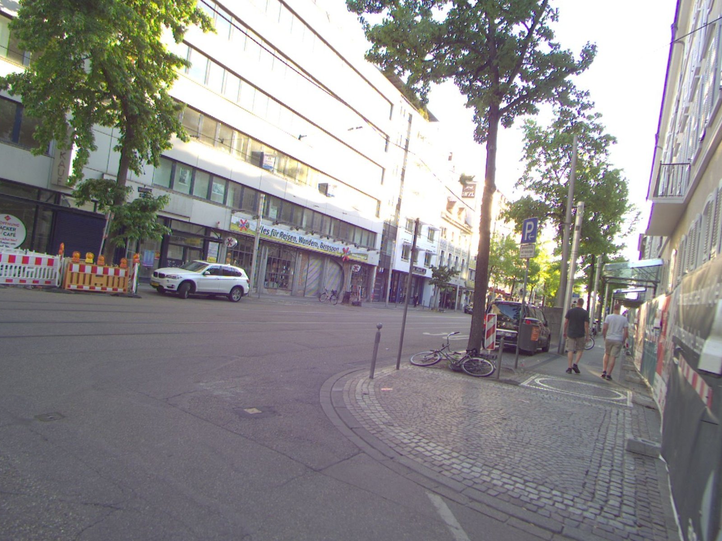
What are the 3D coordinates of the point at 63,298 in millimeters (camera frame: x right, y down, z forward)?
(-8935, 810, 13469)

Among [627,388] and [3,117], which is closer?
[627,388]

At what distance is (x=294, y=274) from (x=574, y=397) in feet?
91.7

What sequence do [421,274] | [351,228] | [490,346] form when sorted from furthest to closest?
[421,274] → [351,228] → [490,346]

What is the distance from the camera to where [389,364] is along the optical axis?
9606 millimetres

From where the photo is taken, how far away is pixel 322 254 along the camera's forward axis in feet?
122

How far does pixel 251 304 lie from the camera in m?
22.0

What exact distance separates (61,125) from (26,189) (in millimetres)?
8179

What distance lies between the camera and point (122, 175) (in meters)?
17.9

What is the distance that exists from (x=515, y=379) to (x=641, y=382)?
4.08 m

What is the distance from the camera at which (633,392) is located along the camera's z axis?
923 centimetres

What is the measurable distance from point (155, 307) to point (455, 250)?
53.2 meters

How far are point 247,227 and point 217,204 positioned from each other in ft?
8.80

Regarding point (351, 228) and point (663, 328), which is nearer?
point (663, 328)

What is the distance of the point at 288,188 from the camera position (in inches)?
1264

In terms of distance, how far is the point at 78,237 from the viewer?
2102 cm

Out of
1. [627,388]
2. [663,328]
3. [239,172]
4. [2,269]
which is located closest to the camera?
[663,328]

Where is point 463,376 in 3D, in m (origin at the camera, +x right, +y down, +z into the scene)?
(2.06, 2.05, 8.88)

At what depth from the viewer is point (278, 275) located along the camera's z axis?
36247mm

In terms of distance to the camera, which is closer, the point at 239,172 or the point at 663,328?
the point at 663,328

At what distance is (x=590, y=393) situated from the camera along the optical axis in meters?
8.47

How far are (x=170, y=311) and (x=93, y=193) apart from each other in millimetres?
6986

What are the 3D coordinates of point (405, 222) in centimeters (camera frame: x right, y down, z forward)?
(488, -508, 4883)
